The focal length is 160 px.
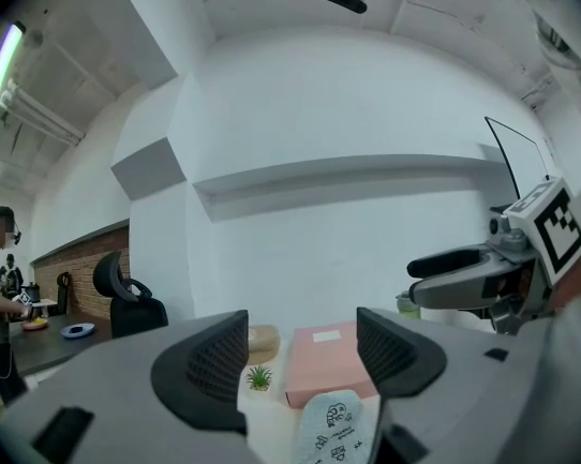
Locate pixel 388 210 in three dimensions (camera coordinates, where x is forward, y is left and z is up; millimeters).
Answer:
(719, -487, 108)

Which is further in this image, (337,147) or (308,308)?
(308,308)

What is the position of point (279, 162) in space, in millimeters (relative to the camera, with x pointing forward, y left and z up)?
(625, 48, 282)

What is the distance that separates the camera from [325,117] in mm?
642

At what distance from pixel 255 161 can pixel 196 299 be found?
0.605 m

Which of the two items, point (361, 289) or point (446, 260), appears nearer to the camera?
point (446, 260)

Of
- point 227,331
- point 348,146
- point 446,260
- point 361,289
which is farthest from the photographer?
point 361,289

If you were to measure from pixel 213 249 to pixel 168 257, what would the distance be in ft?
0.713

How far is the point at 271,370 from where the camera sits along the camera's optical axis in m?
0.412

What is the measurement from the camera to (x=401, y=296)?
468 mm

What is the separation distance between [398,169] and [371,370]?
96.1cm

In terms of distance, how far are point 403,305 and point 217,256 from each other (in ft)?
2.685

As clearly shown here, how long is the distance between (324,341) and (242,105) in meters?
1.085

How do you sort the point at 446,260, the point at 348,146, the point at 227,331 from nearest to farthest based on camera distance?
1. the point at 227,331
2. the point at 446,260
3. the point at 348,146

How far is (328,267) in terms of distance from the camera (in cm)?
71.1

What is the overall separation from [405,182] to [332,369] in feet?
2.944

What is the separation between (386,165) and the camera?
698 millimetres

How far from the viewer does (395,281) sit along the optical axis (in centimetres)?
67.1

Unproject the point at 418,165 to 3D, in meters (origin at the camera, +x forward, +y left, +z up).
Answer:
(0.698, -0.697, 0.370)

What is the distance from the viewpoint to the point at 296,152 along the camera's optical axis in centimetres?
62.5

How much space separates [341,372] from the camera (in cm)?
29.1

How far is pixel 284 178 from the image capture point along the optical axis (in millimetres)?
760

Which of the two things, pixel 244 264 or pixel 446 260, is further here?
pixel 244 264
